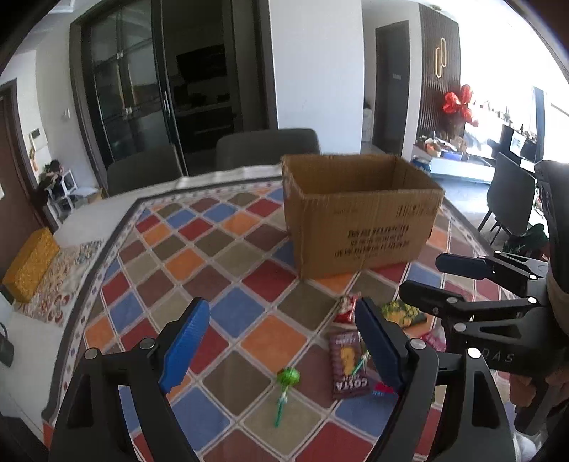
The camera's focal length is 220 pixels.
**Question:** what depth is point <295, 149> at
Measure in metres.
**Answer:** About 0.715m.

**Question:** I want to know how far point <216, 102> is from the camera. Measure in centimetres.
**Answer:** About 264.6cm.

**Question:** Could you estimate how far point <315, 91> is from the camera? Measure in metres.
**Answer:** About 1.133m.

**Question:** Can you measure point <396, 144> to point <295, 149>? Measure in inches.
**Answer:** About 106.8in.

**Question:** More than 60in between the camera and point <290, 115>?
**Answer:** No.

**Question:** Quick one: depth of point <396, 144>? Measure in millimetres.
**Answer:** About 2621mm.

